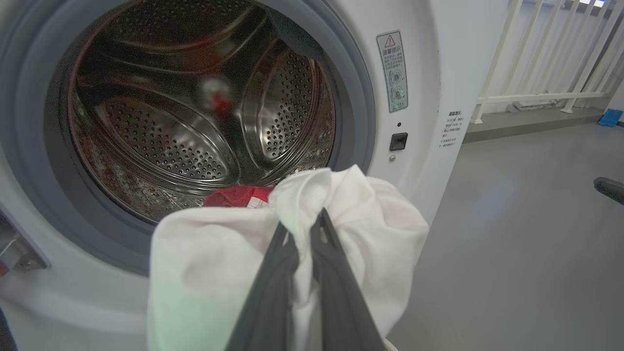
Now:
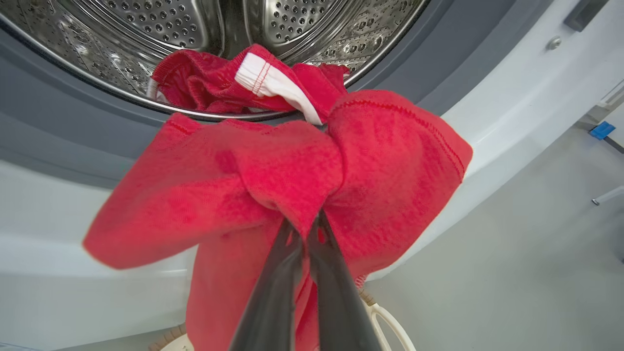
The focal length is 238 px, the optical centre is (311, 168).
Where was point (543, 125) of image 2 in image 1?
[419, 192]
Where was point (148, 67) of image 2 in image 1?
[196, 198]
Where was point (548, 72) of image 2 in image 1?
[403, 167]
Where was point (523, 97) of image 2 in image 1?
[398, 181]
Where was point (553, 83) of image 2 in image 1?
[409, 171]
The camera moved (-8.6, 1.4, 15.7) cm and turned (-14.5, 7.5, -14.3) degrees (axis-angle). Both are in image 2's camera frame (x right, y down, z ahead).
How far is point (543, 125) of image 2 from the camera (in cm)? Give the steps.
Same point in image 1: (419, 192)
Lens distortion: too large to triangulate
Depth: about 18.3 cm
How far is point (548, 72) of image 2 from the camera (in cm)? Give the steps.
Same point in image 1: (403, 167)
Lens distortion: too large to triangulate
Depth: about 16.4 cm
